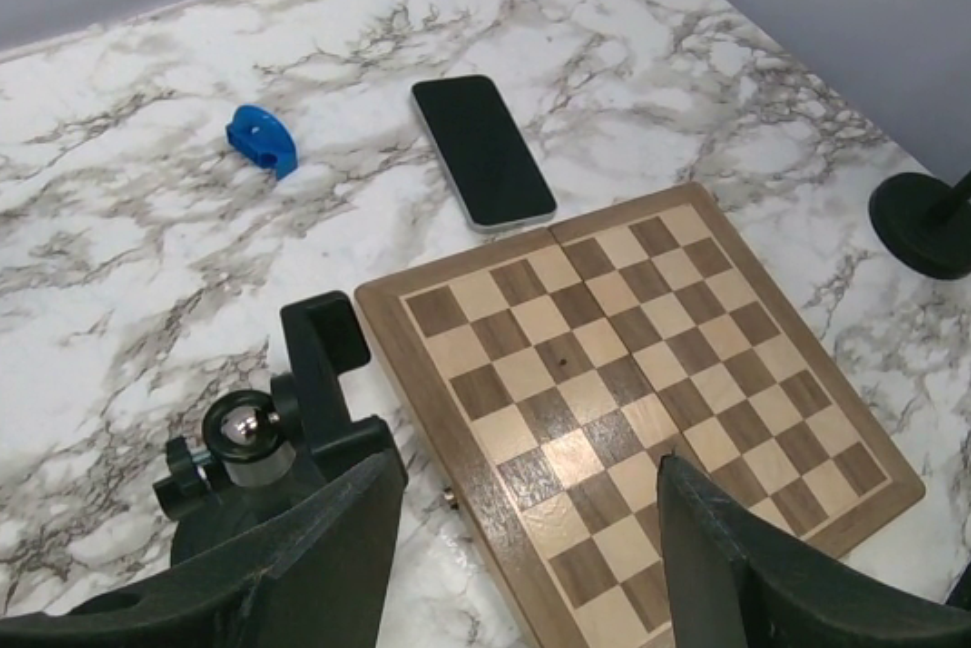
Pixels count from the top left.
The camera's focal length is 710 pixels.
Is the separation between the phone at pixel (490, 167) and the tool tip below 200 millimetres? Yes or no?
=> No.
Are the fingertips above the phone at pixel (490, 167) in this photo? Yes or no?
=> No.
